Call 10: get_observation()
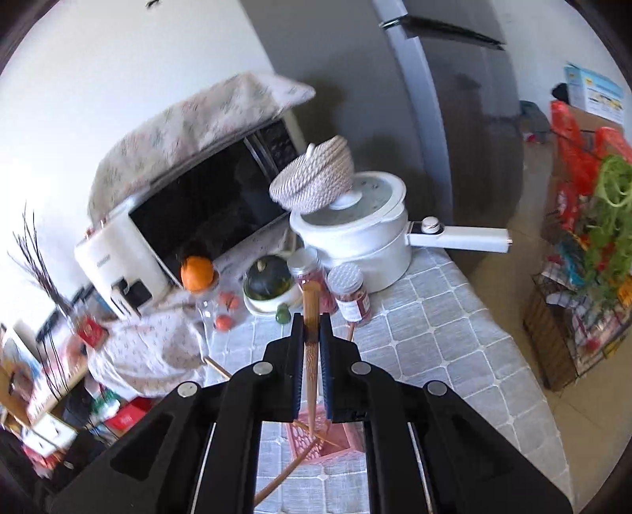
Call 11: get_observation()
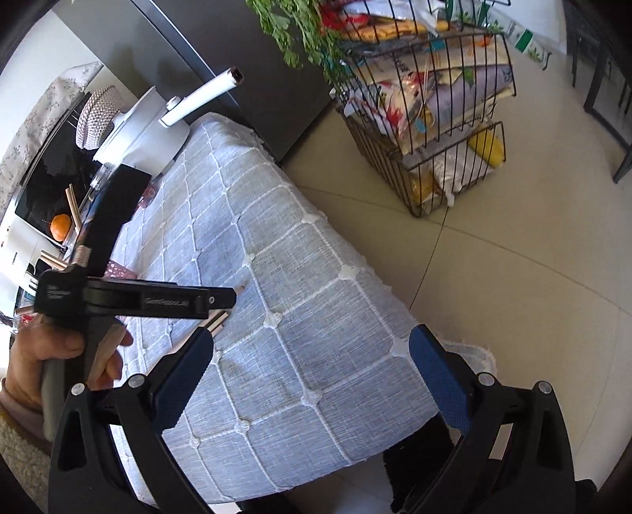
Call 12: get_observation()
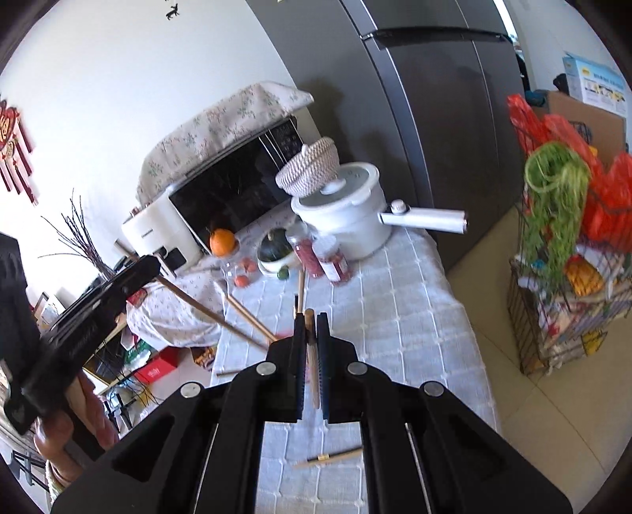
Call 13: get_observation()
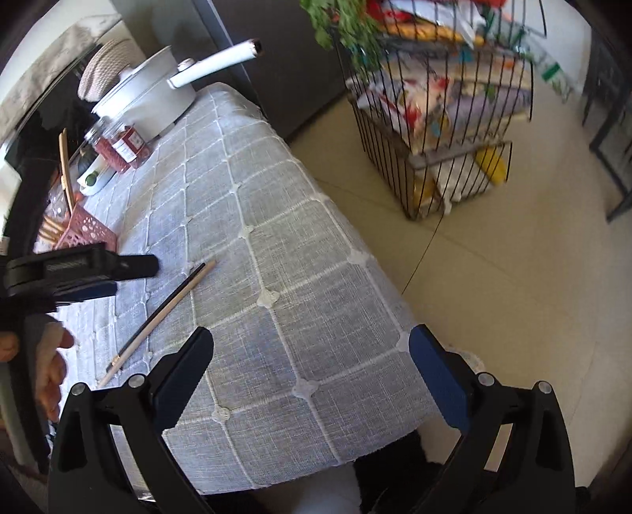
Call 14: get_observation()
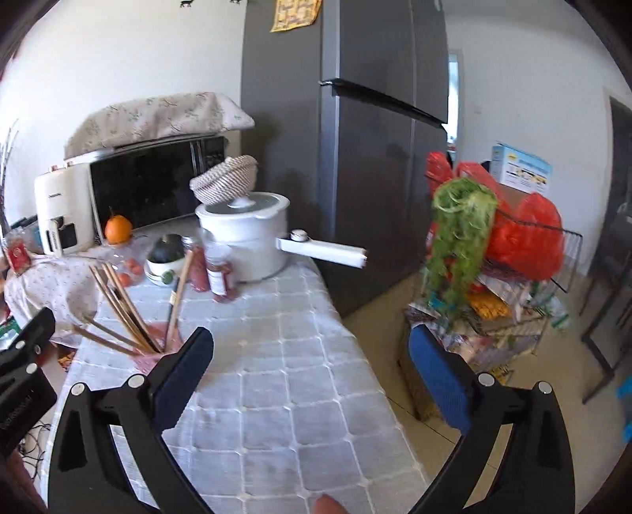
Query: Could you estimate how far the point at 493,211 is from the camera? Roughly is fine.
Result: 27 centimetres
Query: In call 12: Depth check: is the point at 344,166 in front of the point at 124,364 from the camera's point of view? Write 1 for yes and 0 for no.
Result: 1
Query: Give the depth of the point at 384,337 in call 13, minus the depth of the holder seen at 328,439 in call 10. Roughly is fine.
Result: -10 centimetres
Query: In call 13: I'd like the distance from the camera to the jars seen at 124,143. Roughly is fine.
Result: 33 centimetres
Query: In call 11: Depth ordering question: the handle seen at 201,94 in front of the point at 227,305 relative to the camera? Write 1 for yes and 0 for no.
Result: 0
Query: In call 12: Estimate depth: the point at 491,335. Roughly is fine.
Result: 58 centimetres
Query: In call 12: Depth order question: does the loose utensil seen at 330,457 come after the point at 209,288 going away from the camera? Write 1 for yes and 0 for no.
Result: 0
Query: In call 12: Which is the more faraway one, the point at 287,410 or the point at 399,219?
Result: The point at 399,219
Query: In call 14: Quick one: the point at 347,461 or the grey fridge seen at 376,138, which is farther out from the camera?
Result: The grey fridge seen at 376,138
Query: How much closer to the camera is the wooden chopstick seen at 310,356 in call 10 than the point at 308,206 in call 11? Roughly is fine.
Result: 12 centimetres
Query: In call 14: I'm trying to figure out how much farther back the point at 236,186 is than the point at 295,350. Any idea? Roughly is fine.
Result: 11 centimetres
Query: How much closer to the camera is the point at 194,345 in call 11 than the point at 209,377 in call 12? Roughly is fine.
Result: 87 centimetres
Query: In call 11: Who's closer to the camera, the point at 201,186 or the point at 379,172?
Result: The point at 201,186
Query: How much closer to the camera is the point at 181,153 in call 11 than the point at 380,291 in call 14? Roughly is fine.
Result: 57 centimetres
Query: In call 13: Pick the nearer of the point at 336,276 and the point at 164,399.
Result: The point at 164,399
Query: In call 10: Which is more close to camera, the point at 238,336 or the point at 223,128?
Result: The point at 223,128
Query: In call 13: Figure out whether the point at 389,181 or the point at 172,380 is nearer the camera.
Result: The point at 172,380
